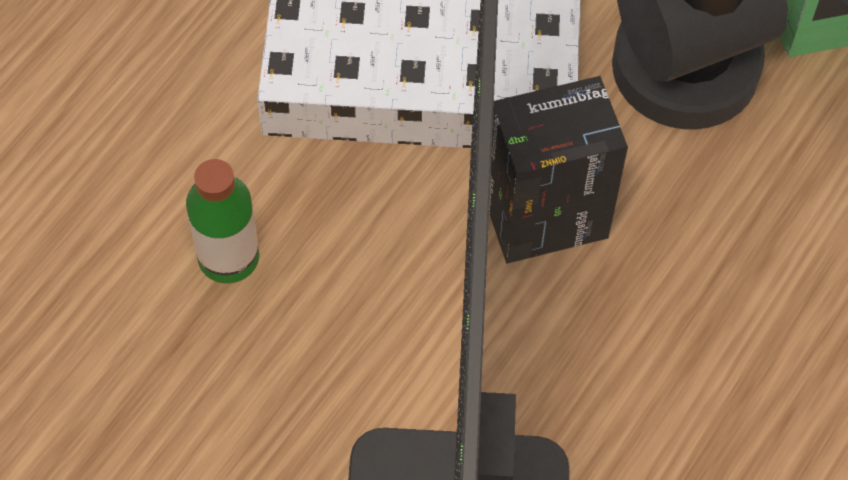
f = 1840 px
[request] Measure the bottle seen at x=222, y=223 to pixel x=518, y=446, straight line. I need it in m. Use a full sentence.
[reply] The actual distance between the bottle seen at x=222, y=223 and pixel x=518, y=446 is close to 0.29m.
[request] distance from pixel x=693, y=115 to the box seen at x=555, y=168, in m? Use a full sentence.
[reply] In the real scene, pixel x=693, y=115 and the box seen at x=555, y=168 are separated by 0.21m, point to point.
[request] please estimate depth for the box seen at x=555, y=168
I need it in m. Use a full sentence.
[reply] Seen from the camera, the box seen at x=555, y=168 lies at a depth of 1.39m.
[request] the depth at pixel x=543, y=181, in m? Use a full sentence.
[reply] Seen from the camera, pixel x=543, y=181 lies at a depth of 1.40m.
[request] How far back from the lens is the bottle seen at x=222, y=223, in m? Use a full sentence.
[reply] From the lens, the bottle seen at x=222, y=223 is about 1.41m away.
